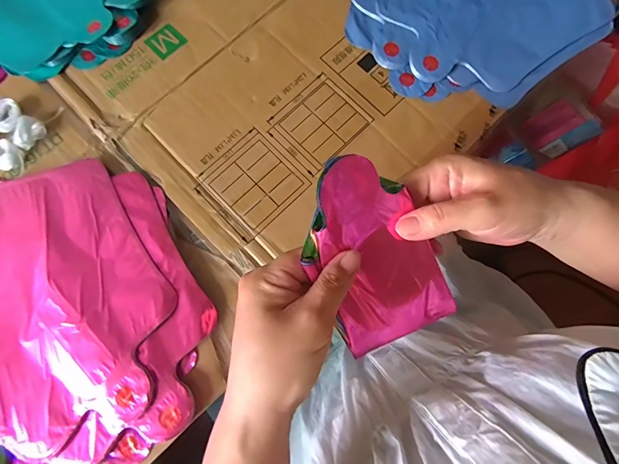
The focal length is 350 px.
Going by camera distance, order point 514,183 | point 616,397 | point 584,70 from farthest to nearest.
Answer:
point 584,70 > point 514,183 > point 616,397

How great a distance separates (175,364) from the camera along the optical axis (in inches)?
11.41

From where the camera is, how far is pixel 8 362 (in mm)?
292

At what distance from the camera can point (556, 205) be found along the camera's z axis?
0.742 ft

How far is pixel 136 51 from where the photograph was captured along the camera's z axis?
365 mm

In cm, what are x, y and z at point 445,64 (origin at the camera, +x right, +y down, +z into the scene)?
(13.4, -16.4, 34.0)

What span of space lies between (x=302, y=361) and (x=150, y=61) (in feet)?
1.10

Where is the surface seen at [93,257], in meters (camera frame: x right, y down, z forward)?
(-0.188, 0.022, 0.310)

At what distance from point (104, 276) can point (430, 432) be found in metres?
0.29

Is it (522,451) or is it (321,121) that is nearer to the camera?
(522,451)

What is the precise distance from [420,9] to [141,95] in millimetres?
293

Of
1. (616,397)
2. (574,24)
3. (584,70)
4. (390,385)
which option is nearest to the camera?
(616,397)

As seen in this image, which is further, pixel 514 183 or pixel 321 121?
pixel 321 121

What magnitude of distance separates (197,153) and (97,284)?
145 mm

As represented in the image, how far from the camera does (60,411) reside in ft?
0.93

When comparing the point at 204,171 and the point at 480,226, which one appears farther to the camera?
the point at 204,171

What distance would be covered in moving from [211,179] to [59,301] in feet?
0.54

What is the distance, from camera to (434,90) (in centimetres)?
34.6

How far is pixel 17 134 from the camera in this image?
0.33m

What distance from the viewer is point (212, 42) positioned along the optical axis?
362 mm

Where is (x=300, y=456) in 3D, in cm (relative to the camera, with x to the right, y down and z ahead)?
(-0.8, 22.8, 35.6)

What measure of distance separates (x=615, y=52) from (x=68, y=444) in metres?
0.89

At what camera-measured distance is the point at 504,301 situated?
16.47 inches
